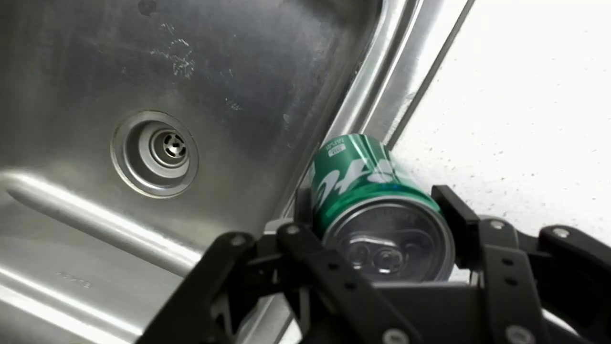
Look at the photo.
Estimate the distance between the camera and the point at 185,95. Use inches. 16.2 inches
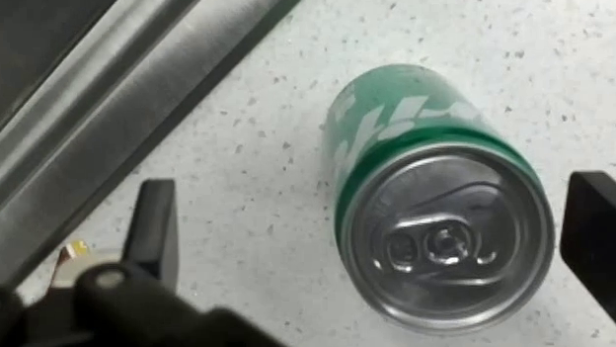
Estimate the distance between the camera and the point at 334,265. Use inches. 12.1 inches
